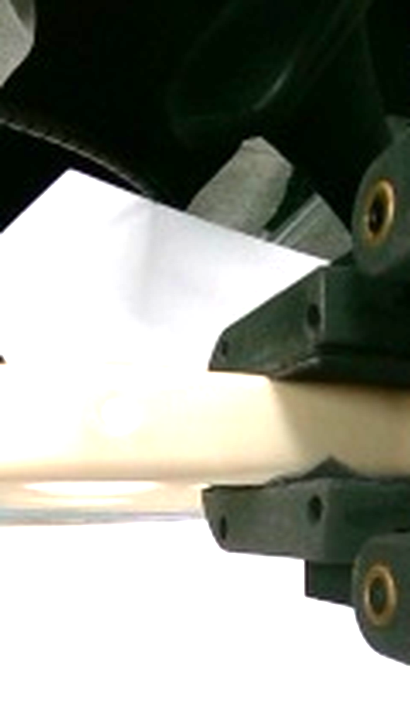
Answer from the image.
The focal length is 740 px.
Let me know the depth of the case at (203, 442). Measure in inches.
3.5 inches.

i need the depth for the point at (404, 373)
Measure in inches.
3.5 inches.

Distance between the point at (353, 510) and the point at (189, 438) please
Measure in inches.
0.8 inches.

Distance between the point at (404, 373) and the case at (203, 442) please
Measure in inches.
1.0 inches.

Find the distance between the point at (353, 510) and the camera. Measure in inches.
3.1 inches.

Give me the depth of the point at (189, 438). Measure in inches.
3.4 inches.

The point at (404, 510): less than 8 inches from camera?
Yes.

